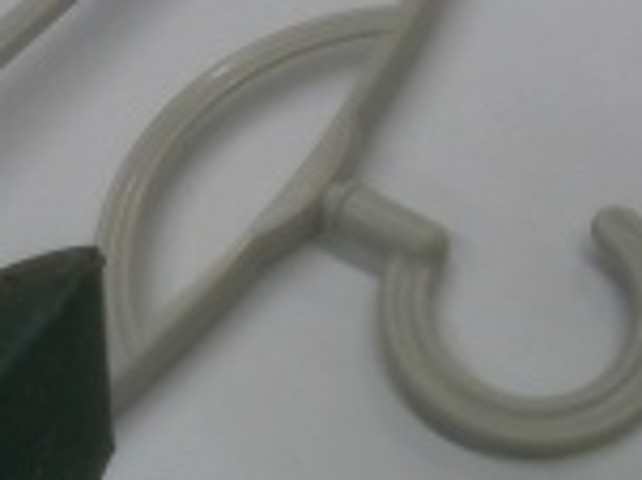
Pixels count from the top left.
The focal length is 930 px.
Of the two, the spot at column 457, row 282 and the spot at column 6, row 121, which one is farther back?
the spot at column 6, row 121
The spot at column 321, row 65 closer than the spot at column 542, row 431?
no
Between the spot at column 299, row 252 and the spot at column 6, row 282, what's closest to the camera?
the spot at column 6, row 282
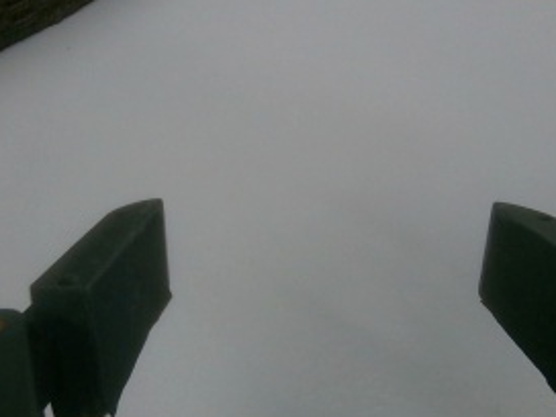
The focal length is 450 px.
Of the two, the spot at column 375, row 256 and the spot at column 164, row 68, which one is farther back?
the spot at column 164, row 68
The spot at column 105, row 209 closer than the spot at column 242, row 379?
no
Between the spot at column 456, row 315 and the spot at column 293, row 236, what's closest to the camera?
the spot at column 456, row 315
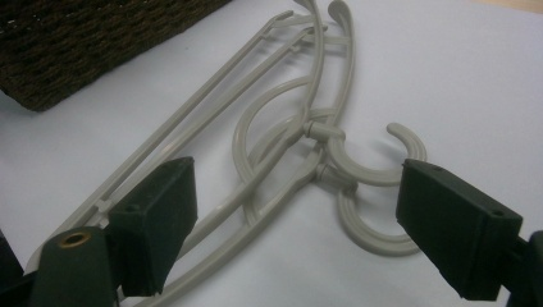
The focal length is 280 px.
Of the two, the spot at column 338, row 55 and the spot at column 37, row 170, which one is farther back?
the spot at column 338, row 55
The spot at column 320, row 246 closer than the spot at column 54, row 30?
yes
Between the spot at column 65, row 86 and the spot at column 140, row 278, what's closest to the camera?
the spot at column 140, row 278
